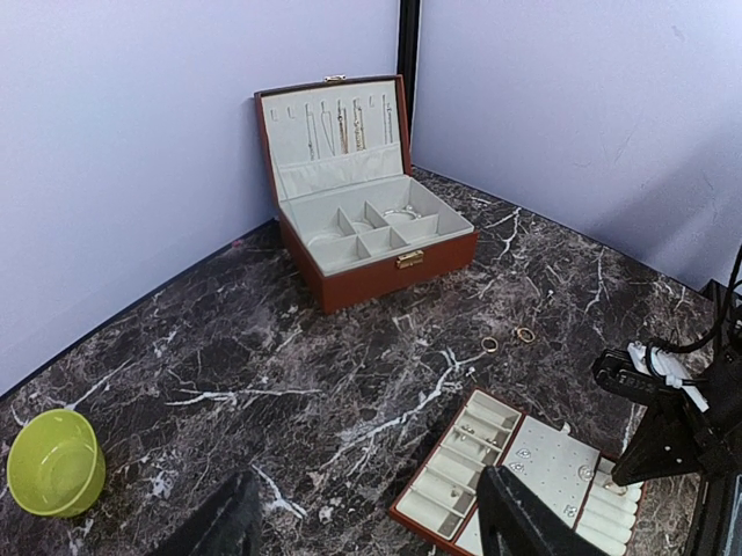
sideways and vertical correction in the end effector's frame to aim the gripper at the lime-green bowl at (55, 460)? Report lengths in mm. left: 319 mm, down: 203 mm
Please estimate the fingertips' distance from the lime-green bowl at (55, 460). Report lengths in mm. 400 mm
